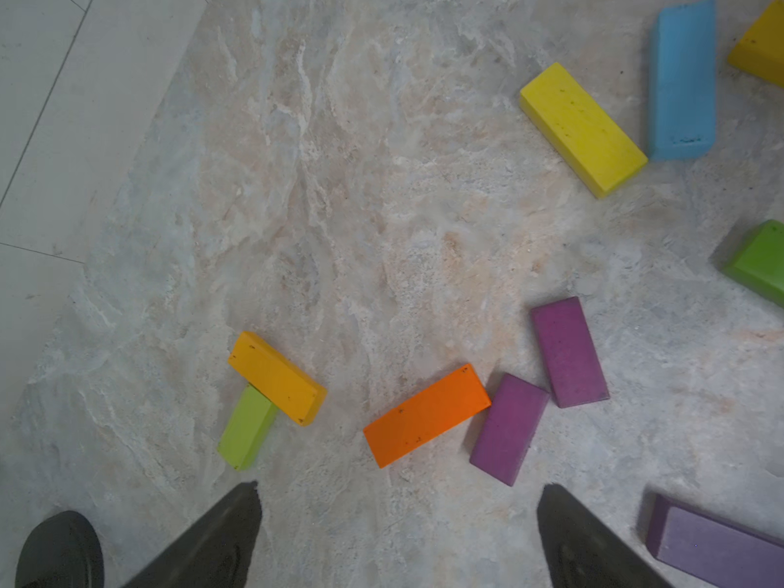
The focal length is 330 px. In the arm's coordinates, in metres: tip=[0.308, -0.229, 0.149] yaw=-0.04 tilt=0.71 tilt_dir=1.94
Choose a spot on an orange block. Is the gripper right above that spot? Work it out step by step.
Orange block: at (454, 399)
Going straight down, the gripper lands at: (466, 423)
Error right in the image ≈ -0.005 m
Error up in the image ≈ 0.016 m
Image right, in the arm's axes = (cos(yaw), sin(yaw)) = (cos(-0.04), sin(-0.04)) = (0.999, -0.040)
Image up, in the arm's axes = (-sin(yaw), cos(yaw)) = (0.040, 0.999)
Move = error right · image right + error up · image up = -0.005 · (0.999, -0.040) + 0.016 · (0.040, 0.999) = (-0.004, 0.016) m
New position = tip + move = (0.308, -0.229) + (-0.004, 0.016) = (0.304, -0.213) m
Length of the move = √((-0.004)² + 0.016²) = 0.016 m
Lined up (within 0.02 m)? 0.016 < 0.02, so yes
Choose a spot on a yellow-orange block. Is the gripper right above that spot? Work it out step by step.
Yellow-orange block: at (258, 362)
Going straight down, the gripper lands at: (466, 423)
Error right in the image ≈ -0.163 m
Error up in the image ≈ 0.040 m
Image right, in the arm's axes = (cos(yaw), sin(yaw)) = (cos(-0.04), sin(-0.04)) = (0.999, -0.040)
Image up, in the arm's axes = (-sin(yaw), cos(yaw)) = (0.040, 0.999)
Move = error right · image right + error up · image up = -0.163 · (0.999, -0.040) + 0.040 · (0.040, 0.999) = (-0.161, 0.046) m
New position = tip + move = (0.308, -0.229) + (-0.161, 0.046) = (0.147, -0.183) m
Length of the move = √((-0.161)² + 0.046²) = 0.167 m
Lined up (within 0.02 m)? 0.167 ≥ 0.02, so no
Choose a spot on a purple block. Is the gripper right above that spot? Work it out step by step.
Purple block: at (572, 362)
Going straight down, the gripper lands at: (466, 423)
Error right in the image ≈ 0.067 m
Error up in the image ≈ 0.038 m
Image right, in the arm's axes = (cos(yaw), sin(yaw)) = (cos(-0.04), sin(-0.04)) = (0.999, -0.040)
Image up, in the arm's axes = (-sin(yaw), cos(yaw)) = (0.040, 0.999)
Move = error right · image right + error up · image up = 0.067 · (0.999, -0.040) + 0.038 · (0.040, 0.999) = (0.068, 0.035) m
New position = tip + move = (0.308, -0.229) + (0.068, 0.035) = (0.376, -0.194) m
Length of the move = √(0.068² + 0.035²) = 0.076 m
Lined up (within 0.02 m)? 0.076 ≥ 0.02, so no
